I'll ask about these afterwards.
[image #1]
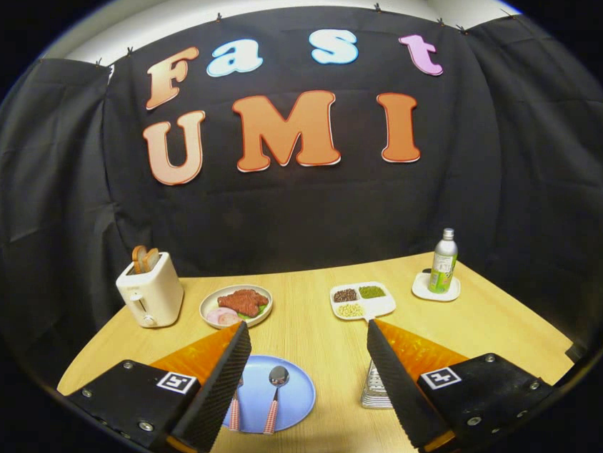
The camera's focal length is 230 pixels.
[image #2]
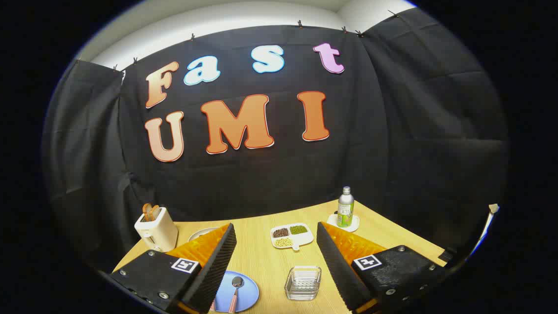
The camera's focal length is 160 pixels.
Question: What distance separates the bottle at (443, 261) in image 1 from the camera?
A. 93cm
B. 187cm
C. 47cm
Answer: C

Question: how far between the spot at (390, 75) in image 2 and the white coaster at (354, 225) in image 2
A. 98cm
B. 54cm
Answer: A

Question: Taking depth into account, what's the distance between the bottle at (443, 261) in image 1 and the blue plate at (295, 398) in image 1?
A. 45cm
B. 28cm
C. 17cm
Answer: A

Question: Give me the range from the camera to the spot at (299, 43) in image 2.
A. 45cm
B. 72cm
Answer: B

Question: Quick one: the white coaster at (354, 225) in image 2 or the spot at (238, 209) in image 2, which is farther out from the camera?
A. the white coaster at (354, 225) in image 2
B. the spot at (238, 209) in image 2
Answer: B

